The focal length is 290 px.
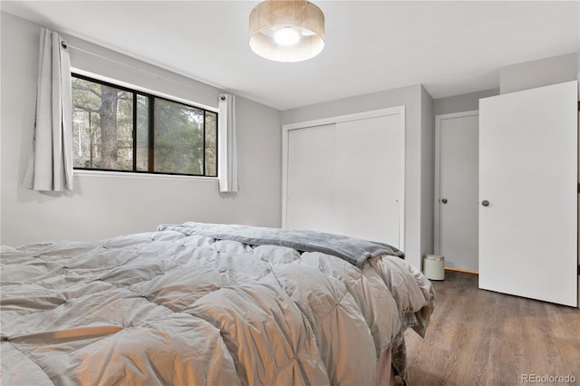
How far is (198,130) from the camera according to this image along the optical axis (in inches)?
142

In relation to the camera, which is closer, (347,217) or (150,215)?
(150,215)

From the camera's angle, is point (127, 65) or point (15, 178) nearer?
point (15, 178)

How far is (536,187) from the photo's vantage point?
108 inches

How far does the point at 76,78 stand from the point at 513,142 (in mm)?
4203

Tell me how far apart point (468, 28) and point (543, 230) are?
6.42ft

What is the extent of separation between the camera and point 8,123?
2180mm

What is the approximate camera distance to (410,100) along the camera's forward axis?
355 cm

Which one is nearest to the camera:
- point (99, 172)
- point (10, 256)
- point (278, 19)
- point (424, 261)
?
point (10, 256)

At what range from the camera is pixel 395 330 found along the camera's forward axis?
1.18m

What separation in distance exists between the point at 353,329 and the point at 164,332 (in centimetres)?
59

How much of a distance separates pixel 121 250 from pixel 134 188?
167 cm

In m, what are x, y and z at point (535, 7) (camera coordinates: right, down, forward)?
(1.77, -1.34, 2.08)

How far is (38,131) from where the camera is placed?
226 cm

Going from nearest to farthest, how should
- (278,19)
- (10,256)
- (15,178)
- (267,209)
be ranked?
(10,256) < (278,19) < (15,178) < (267,209)

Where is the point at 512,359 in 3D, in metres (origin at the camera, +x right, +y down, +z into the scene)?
(1.34, 1.00, 1.74)

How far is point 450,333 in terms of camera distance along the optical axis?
2064 millimetres

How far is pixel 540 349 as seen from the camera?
6.08 feet

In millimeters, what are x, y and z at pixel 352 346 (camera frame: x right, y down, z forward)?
(200, 488, 917)

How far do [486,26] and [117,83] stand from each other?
3323 mm

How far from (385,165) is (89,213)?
10.8ft

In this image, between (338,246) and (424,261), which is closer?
(338,246)

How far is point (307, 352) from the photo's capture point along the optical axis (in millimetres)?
812
